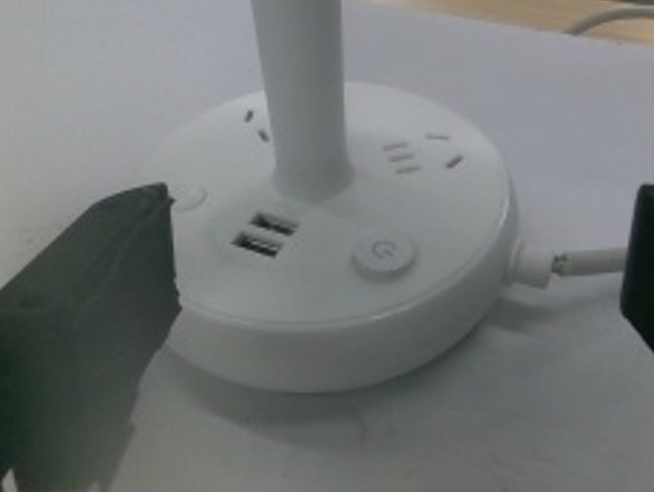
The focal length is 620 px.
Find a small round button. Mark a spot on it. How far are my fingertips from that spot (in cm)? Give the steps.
Where the fingertips would meet: pixel (391, 228), depth ~ 11.2 cm
Small round button: pixel (382, 251), depth ~ 15.3 cm
Ahead = object depth - fingertip depth = 15.3 - 11.2 = 4.1 cm
Right of the fingertips ~ 0.1 cm
Down from the fingertips ~ 0.9 cm
Distance = sqrt(ahead**2 + right**2 + down**2) = sqrt(4.1**2 + 0.1**2 + 0.9**2) = 4.2 cm
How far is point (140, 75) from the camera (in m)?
0.298
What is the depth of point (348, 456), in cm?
14.5
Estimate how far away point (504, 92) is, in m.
0.268
